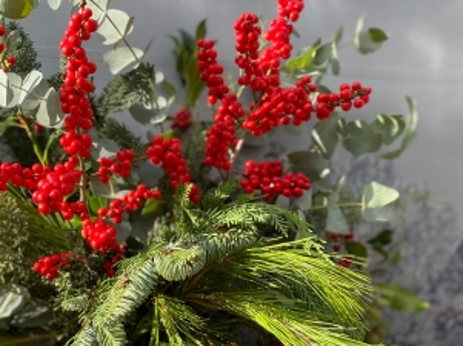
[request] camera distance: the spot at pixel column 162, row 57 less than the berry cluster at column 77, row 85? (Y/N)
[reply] N
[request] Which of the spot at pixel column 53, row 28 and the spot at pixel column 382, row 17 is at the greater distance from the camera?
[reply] the spot at pixel column 382, row 17
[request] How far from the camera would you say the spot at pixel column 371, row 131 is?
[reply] 1.2 m
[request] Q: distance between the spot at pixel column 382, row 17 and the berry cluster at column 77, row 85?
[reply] 0.6 m
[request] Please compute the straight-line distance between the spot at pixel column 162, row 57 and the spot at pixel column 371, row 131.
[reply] 0.3 m
